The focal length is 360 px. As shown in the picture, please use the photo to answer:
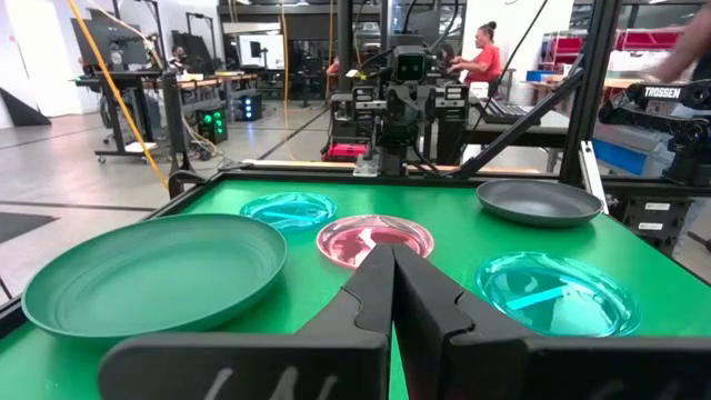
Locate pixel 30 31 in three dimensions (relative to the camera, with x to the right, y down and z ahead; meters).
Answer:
(-4.197, -2.200, 4.566)

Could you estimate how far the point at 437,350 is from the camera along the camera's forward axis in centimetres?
6.5

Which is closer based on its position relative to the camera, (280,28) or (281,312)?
(281,312)

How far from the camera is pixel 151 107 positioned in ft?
12.796

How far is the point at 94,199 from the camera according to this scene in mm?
2797

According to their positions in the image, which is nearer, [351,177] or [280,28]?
[351,177]

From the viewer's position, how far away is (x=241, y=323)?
34.2 centimetres

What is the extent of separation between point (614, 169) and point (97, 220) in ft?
11.418

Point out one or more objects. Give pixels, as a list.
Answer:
- seated person (483, 56)

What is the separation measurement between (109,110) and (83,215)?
1725 mm

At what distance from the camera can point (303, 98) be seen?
4771 millimetres

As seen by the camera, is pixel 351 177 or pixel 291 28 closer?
pixel 351 177

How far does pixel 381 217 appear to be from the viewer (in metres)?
0.564

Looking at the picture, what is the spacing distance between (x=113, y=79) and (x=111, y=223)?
179.9cm

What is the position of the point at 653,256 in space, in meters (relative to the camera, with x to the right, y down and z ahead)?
(0.395, 0.070, 0.476)

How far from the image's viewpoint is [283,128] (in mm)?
4705

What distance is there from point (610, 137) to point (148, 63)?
13.399 ft

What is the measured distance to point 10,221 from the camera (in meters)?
2.410
